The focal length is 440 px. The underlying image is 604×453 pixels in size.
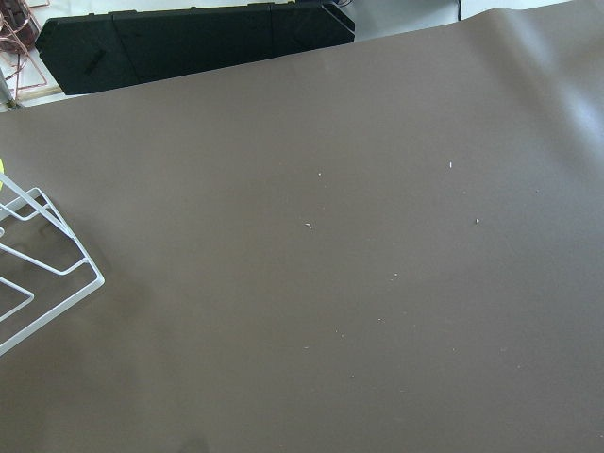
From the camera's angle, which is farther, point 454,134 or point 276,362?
point 454,134

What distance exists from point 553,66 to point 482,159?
0.18 meters

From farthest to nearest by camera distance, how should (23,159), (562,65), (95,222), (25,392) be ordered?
1. (562,65)
2. (23,159)
3. (95,222)
4. (25,392)

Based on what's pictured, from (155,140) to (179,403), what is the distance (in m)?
0.29

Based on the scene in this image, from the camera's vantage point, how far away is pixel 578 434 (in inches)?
15.06

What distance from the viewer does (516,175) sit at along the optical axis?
48.9 centimetres

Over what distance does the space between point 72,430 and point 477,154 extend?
1.605ft

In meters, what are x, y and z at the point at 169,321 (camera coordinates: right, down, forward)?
(-0.126, 0.088, 0.417)

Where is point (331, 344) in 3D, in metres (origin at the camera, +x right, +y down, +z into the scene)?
(0.027, 0.108, 0.410)

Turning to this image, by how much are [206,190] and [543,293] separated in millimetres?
361

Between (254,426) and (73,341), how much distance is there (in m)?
0.19

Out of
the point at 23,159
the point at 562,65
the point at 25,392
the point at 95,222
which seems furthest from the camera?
the point at 562,65

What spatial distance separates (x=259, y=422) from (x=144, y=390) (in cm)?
10.6

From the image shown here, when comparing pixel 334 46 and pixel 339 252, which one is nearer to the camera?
pixel 339 252

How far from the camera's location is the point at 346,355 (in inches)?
16.02

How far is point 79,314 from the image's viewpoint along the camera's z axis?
418 mm

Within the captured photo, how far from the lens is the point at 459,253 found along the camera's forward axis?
1.476ft

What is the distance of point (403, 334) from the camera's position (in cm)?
41.5

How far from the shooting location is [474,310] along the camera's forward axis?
426 millimetres

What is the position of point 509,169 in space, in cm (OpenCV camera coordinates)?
(23.2, -6.7, 49.2)

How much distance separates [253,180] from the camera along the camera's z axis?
0.48m

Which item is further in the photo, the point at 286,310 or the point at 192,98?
the point at 192,98

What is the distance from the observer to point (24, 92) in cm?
64.5
